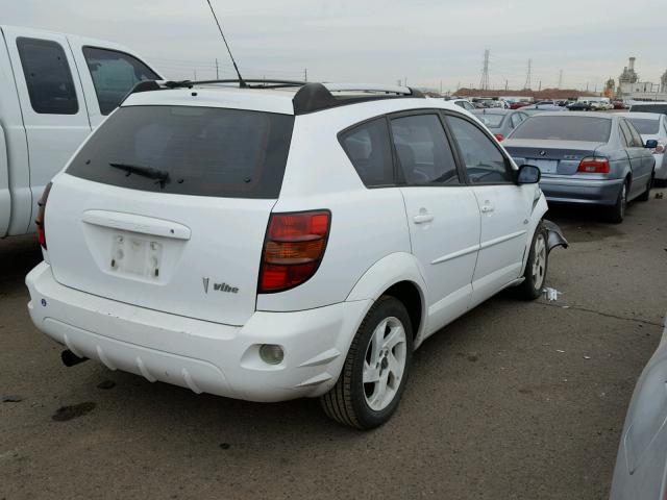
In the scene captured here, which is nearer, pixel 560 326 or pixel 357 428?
pixel 357 428

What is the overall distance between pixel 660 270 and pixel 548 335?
2706mm

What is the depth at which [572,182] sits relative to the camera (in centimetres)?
824

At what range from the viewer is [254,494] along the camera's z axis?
2.66 meters

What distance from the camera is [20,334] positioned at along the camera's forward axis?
428cm

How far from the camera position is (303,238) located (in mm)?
2562

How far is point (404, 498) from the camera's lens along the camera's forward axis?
8.71 feet

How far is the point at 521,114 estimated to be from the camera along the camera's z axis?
16.7 metres

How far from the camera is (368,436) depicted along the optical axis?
10.2 feet

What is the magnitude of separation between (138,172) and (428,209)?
1481 mm

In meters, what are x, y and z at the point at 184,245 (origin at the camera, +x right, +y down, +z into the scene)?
(-0.62, -0.02, 2.62)

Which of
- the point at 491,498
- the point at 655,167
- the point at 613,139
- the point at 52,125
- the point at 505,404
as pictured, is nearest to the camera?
the point at 491,498

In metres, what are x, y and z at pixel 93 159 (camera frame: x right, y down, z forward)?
(-1.19, -0.45, 3.11)

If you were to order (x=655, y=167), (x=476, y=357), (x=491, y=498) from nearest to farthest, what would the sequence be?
(x=491, y=498), (x=476, y=357), (x=655, y=167)

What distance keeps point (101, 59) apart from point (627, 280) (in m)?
5.39

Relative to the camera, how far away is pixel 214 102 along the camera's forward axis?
2.95 meters

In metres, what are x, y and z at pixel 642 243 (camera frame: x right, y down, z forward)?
(3.87, -0.08, 7.87)

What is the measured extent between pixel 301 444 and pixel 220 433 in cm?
42

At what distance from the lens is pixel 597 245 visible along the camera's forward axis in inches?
303

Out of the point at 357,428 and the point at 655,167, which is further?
the point at 655,167

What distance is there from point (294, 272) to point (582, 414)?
1912 millimetres

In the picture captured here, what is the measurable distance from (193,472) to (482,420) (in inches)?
59.1

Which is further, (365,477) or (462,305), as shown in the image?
(462,305)
